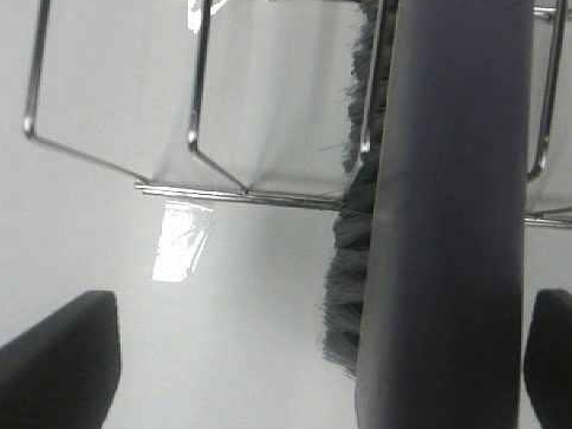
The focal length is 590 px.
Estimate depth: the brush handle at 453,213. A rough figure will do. The estimated depth of the brush handle at 453,213 from the camera is 11cm.
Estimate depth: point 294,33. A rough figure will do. The estimated depth of point 294,33 from the camera is 23cm.
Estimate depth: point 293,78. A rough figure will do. The estimated depth of point 293,78 from the camera is 23cm.
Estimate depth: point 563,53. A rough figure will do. The estimated depth of point 563,53 from the camera is 23cm.
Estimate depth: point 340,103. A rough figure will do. The estimated depth of point 340,103 from the camera is 23cm.
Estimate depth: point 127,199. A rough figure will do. The estimated depth of point 127,199 from the camera is 24cm.
